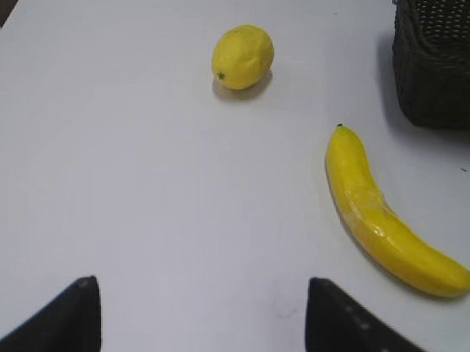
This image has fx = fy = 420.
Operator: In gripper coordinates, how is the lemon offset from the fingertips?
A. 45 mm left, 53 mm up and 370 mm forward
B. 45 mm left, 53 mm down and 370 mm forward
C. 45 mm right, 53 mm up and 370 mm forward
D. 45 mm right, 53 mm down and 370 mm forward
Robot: C. 45 mm right, 53 mm up and 370 mm forward
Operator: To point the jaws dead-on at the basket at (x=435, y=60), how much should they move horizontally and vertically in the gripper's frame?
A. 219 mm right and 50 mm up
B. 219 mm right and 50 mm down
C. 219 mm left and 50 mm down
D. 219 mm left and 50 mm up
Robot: A. 219 mm right and 50 mm up
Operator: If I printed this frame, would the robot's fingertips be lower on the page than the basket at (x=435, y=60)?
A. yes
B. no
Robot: A. yes
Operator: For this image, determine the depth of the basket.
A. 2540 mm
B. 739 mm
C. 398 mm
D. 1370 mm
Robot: C. 398 mm
